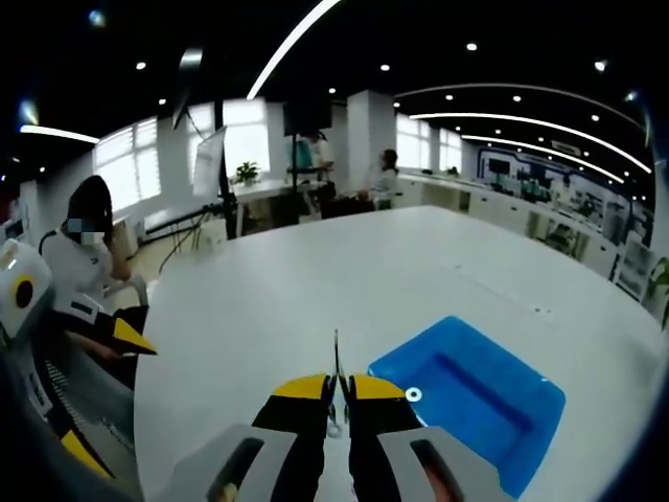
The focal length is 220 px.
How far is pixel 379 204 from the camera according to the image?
84.57 inches

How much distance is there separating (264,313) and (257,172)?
2.98 m

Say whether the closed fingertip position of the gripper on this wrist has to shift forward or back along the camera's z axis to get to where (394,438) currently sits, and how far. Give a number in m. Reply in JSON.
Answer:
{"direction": "back", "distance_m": 0.073}

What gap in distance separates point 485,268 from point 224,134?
31.13 inches

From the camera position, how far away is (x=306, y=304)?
0.33 meters

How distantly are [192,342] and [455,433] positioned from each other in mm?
324

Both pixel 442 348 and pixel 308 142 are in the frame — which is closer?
pixel 442 348

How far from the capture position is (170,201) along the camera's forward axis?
3.10 metres

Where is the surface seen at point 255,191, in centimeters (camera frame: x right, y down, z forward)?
(-76.9, -73.5, 191.8)

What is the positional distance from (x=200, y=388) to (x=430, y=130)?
21.859ft

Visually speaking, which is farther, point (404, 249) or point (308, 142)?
point (308, 142)

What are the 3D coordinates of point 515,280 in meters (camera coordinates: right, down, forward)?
(0.385, 0.025, 0.360)

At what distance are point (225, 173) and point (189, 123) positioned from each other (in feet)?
12.46

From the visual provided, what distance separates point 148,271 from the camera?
6.910 feet

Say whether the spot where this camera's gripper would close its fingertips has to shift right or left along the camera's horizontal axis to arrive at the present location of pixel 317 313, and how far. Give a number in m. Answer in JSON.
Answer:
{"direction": "left", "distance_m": 0.031}

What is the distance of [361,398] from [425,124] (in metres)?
6.58

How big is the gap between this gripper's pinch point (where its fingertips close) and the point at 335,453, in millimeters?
90

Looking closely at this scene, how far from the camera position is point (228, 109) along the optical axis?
296.8cm

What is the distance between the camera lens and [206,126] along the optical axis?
2.89 metres

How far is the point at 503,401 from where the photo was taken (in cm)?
14.7

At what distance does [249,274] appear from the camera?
0.41m

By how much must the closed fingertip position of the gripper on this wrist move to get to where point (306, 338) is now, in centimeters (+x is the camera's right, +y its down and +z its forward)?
(-4.1, 2.4, 13.8)

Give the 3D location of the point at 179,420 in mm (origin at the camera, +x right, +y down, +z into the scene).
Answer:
(-159, 153, 140)

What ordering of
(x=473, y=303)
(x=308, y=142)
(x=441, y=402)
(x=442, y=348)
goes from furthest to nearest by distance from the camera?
1. (x=308, y=142)
2. (x=473, y=303)
3. (x=442, y=348)
4. (x=441, y=402)

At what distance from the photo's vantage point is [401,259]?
459mm

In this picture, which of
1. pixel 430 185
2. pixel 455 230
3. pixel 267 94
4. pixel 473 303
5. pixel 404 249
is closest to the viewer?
pixel 473 303

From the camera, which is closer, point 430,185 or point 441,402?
point 441,402
